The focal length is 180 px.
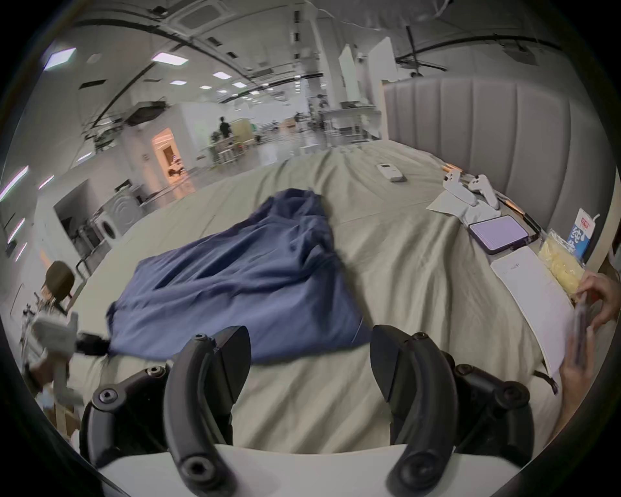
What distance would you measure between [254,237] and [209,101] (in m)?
7.822

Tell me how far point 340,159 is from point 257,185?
35.6 centimetres

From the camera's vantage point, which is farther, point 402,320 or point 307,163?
point 307,163

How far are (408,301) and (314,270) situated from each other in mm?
127

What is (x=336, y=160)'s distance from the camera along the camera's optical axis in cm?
69.8

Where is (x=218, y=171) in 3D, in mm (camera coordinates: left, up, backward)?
(2358, 1959, -4056)

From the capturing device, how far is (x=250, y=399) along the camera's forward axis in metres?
0.150

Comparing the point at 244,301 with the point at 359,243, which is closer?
the point at 244,301

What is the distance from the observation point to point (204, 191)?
85.4cm

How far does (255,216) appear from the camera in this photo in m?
0.411

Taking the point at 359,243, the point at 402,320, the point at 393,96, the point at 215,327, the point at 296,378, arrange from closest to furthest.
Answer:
the point at 296,378
the point at 402,320
the point at 215,327
the point at 359,243
the point at 393,96

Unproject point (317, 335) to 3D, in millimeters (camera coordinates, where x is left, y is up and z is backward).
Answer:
(-7, -89, -175)

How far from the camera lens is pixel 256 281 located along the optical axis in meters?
0.237

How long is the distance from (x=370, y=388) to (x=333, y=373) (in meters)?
0.042

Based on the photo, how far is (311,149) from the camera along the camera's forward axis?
295.4 centimetres

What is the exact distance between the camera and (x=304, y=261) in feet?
0.808

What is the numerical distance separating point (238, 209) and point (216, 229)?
0.103 meters

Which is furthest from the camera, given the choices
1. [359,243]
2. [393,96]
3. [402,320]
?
[393,96]

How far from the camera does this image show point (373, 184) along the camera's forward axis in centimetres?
46.6

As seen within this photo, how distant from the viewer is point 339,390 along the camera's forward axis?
0.147 metres

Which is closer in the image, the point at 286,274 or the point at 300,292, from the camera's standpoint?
the point at 300,292

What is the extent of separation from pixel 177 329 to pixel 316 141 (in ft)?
15.074

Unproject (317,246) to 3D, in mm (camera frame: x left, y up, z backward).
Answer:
(-10, 3, -264)
